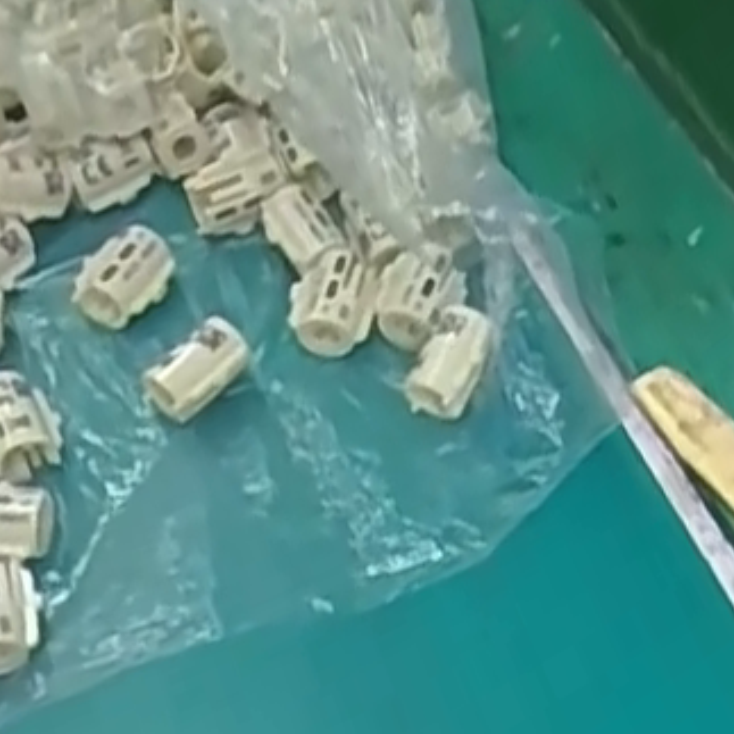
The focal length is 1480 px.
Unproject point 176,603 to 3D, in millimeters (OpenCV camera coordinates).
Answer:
(-37, 46, 284)

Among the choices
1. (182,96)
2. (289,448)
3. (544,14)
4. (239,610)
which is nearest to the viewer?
(239,610)

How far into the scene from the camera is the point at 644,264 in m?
0.34

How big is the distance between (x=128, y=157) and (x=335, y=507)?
107 millimetres

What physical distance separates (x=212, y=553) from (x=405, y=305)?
2.87 inches

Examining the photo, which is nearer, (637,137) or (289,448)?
(289,448)

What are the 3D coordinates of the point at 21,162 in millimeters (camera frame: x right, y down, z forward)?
(-80, -47, 342)

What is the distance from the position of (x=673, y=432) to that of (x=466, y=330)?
49 mm

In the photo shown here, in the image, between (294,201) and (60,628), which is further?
(294,201)

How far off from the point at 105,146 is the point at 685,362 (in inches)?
5.68

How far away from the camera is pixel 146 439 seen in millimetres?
322

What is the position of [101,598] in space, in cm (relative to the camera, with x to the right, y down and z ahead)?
(-5.3, 4.6, 29.4)

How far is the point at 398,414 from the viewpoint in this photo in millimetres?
321

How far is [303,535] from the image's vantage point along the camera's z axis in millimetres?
297

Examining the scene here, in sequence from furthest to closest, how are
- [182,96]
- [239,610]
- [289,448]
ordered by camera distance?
[182,96]
[289,448]
[239,610]

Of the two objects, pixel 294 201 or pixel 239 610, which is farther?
pixel 294 201

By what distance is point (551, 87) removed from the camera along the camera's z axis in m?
0.38

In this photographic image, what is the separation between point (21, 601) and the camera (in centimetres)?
28.9

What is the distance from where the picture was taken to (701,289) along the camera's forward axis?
337 mm

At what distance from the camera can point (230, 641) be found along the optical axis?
0.905 feet

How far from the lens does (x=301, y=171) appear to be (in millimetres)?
350

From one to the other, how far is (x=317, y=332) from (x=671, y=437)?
0.265 feet

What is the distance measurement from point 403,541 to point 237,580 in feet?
0.11
